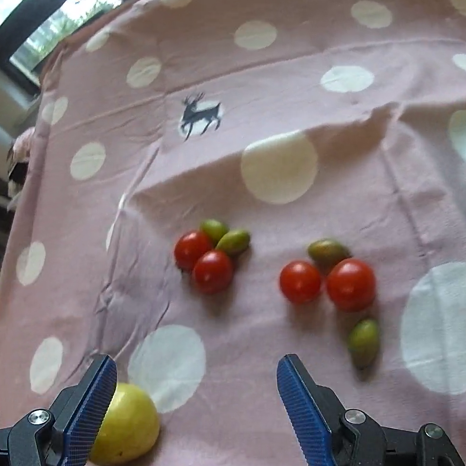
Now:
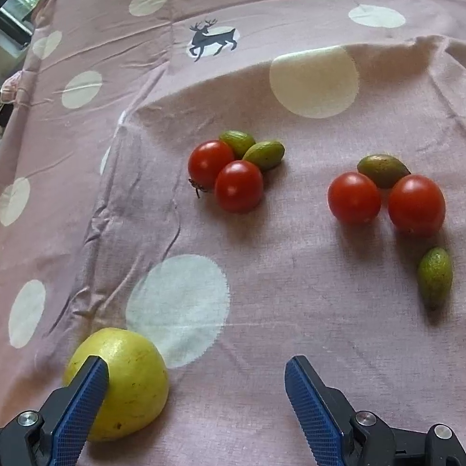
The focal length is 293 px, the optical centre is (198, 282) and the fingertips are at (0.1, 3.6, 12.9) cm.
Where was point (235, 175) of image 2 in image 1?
[209, 264]
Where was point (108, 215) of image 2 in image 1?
[112, 291]
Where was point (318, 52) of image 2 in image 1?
[281, 139]
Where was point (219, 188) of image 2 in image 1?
[197, 275]
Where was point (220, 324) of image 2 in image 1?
[198, 380]
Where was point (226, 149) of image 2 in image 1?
[203, 239]
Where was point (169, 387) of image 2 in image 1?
[159, 427]
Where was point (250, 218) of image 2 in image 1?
[221, 297]
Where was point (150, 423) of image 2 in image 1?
[144, 453]
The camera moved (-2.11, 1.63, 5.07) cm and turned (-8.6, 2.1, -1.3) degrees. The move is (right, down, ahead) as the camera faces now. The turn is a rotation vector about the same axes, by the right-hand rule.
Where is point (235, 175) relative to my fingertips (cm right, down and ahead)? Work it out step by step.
Match in image 1: (209, 264)
Lens distortion: too large to triangulate
Estimated depth ≈ 15.7 cm
Right of the camera ≈ 2.1 cm
Down from the camera ≈ -6.0 cm
From the fingertips = (right, down, depth) − fingertips = (2.1, -6.0, 15.7) − (0.1, 3.6, 12.9) = (2.0, -9.6, 2.8) cm
Between the fingers? no
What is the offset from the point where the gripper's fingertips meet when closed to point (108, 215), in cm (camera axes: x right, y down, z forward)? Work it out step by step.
Match in image 1: (112, 291)
Lens distortion: too large to triangulate
Estimated depth ≈ 19.5 cm
Right of the camera ≈ -6.3 cm
Down from the camera ≈ -4.7 cm
From the fingertips = (right, down, depth) − fingertips = (-6.3, -4.7, 19.5) − (0.1, 3.6, 12.9) = (-6.4, -8.3, 6.6) cm
Between the fingers? no
